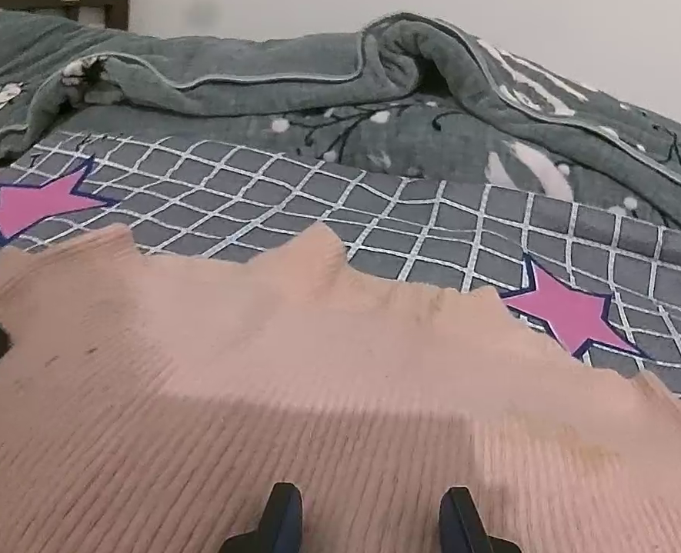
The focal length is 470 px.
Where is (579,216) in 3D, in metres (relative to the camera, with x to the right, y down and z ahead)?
(0.216, -0.064, 0.396)

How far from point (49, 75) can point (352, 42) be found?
0.48 metres

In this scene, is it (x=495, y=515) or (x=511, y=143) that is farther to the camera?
(x=511, y=143)

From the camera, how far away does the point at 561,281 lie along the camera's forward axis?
344 millimetres

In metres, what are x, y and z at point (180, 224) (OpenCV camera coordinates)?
(-0.125, -0.044, 0.361)

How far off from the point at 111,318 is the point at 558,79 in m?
0.59

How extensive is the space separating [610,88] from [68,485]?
872 mm

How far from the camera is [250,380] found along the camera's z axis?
153mm

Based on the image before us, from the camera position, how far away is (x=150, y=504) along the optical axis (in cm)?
10.1

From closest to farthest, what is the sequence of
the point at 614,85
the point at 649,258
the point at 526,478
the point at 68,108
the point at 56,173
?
the point at 526,478 < the point at 649,258 < the point at 56,173 < the point at 68,108 < the point at 614,85

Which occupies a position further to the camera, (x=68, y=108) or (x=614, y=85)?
(x=614, y=85)

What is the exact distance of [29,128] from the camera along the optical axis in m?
0.54

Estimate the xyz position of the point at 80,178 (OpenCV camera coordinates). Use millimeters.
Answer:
(-261, -111, 426)

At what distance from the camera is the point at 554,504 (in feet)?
0.38

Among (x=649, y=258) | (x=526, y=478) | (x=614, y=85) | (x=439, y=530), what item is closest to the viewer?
(x=439, y=530)

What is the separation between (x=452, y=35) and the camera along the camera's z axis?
1.535ft

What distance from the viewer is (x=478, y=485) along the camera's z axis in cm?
12.1

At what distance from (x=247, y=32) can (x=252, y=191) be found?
69.9 centimetres

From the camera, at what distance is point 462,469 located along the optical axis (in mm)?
126

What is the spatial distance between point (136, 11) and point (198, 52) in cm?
67.2

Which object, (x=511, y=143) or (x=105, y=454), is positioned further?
(x=511, y=143)

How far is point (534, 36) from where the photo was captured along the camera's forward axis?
27.88 inches

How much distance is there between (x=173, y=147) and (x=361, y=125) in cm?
19.4
